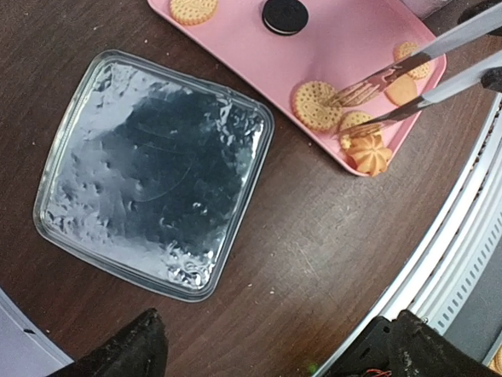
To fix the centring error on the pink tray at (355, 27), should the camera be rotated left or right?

right

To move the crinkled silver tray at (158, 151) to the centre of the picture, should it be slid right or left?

right

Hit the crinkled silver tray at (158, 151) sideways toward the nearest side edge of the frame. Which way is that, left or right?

left

